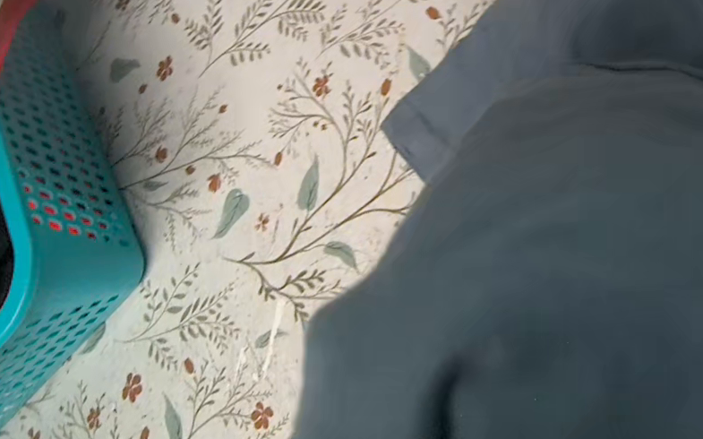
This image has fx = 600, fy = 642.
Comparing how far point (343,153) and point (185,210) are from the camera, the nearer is point (343,153).
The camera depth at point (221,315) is 41 cm.
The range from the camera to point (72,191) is 42 cm.
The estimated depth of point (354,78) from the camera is 37 cm.
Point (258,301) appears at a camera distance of 39 cm.
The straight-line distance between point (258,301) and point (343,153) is 10 cm.
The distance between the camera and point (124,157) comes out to 47 cm.
